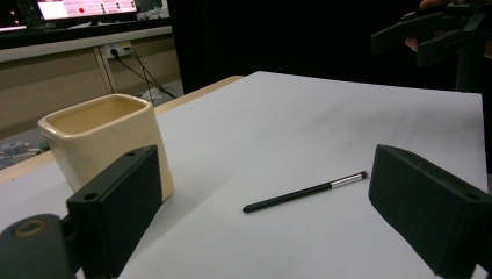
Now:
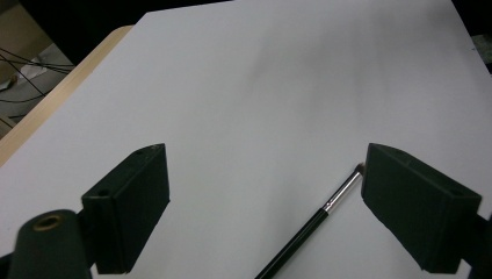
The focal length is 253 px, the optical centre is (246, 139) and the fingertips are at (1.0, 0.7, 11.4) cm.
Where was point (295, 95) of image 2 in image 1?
[339, 136]
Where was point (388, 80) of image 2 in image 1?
[409, 141]
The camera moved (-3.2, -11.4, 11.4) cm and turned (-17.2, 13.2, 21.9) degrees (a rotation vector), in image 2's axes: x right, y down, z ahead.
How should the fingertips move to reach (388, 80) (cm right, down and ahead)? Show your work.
Same point in image 1: (409, 141)
Lens distortion: small
With the camera's turn undone = (409, 141) rotated by (17.2, -13.2, -21.9) degrees = (321, 19)
Disparity in x = 321 - 388 = -67 px
Pixels from centre = 321 - 246 = 75 px
Depth = (focal length × move right - pixels from centre × move ahead) / disparity = (253 × (-3.2) - 75 × 11.4) / (-67) = (-809.6 - 855) / (-67) = -1664.6 / (-67) = 24.8 cm
Right of the camera = (x - centre x) × depth / focal length = (388 - 246) × 24.8 / 253 = 13.9 cm
Down from the camera = (y - centre y) × depth / focal length = (80 - 139) × 24.8 / 253 = -5.8 cm
From the fingertips = (right, down, depth) - fingertips = (13.9, -5.8, 24.8) - (1.0, 0.7, 11.4) = (12.9, -6.5, 13.4) cm
Is that point where the fingertips would close? no
